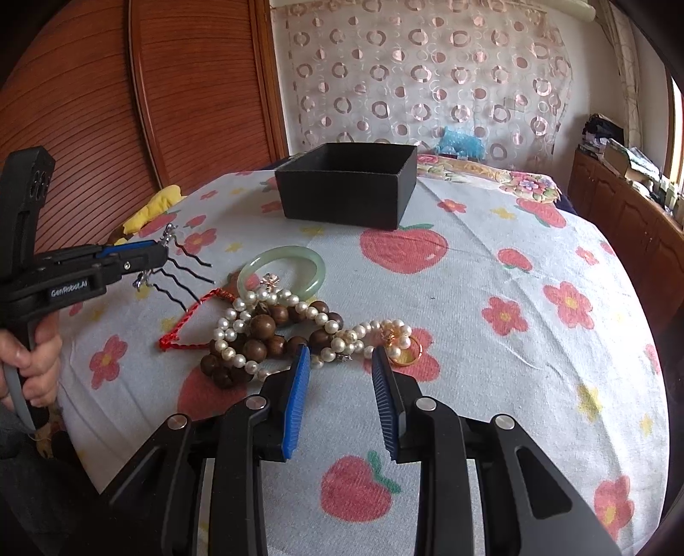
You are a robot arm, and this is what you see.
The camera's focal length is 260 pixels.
Along the camera's viewing axis, the pearls at pixel column 241, row 303 are 15.7 centimetres out.
Comparing how far the point at column 343, row 343 and the point at column 398, row 109 are from the camera, the farther is the point at column 398, row 109.
The distance between the camera and the point at column 499, row 294 comes out to 17.3 centimetres.
The point at column 216, row 234 and the pearls at pixel column 241, row 303 sit about 16.6 centimetres from each other.
The point at column 420, row 349 lies at roughly 14.8 centimetres from the camera.
